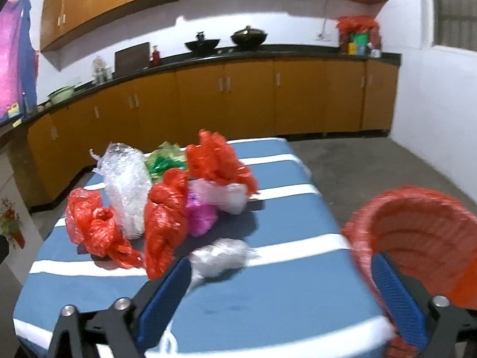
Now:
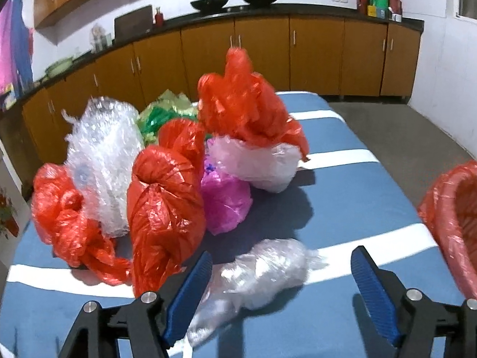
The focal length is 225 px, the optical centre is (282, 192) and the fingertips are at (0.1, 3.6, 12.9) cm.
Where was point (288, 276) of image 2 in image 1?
[232, 258]
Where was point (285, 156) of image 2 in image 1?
[234, 190]
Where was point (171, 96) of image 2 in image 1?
[168, 146]
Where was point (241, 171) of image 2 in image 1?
[209, 199]
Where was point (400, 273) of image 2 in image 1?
[310, 263]
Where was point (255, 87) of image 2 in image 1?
[217, 150]
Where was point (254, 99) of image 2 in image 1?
[216, 157]
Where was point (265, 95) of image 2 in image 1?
[223, 154]
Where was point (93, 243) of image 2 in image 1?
[116, 241]
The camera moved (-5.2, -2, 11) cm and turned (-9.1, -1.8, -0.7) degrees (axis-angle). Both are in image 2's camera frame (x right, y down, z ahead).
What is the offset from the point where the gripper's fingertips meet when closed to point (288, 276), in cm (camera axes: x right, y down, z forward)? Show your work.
In image 1: (232, 258)
Lens distortion: small
Corrected for the turn = (232, 258) rotated by (9.1, 1.8, 0.7) degrees = (240, 220)
Disparity in y = 220 - 276 = -56 px
Pixels from centre = 220 - 192 = 28 px
Depth = (focal length * move down - pixels from centre * move ahead) / disparity = (225 * (-2) - 28 * 11) / (-56) = (-450 - 308) / (-56) = -758 / (-56) = 13.5 cm
Right of the camera ~ 0.4 cm
Down from the camera ~ 5.3 cm
Offset = (right, down, depth) - fingertips = (0.4, 5.3, 13.5) - (0.1, 3.6, 12.9) = (0.3, 1.7, 0.6) cm
If I closed now, would that point be between the fingertips? maybe
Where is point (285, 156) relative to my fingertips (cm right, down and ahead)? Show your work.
In image 1: (234, 190)
Lens distortion: small
Corrected for the turn = (234, 190) rotated by (9.1, 1.8, 0.7) degrees = (241, 153)
Disparity in x = 241 - 285 = -44 px
Pixels from centre = 241 - 282 = -41 px
Depth = (focal length * move right - pixels from centre * move ahead) / disparity = (225 * (-5.2) - (-41) * 11) / (-44) = (-1170 - (-451)) / (-44) = -719 / (-44) = 16.3 cm
Right of the camera = (x - centre x) * depth / focal length = (285 - 282) * 16.3 / 225 = 0.2 cm
Down from the camera = (y - centre y) * depth / focal length = (156 - 192) * 16.3 / 225 = -2.6 cm
Offset = (right, down, depth) - fingertips = (0.2, -2.6, 16.3) - (0.1, 3.6, 12.9) = (0.1, -6.2, 3.4) cm
If I closed now, would that point be between the fingertips? no
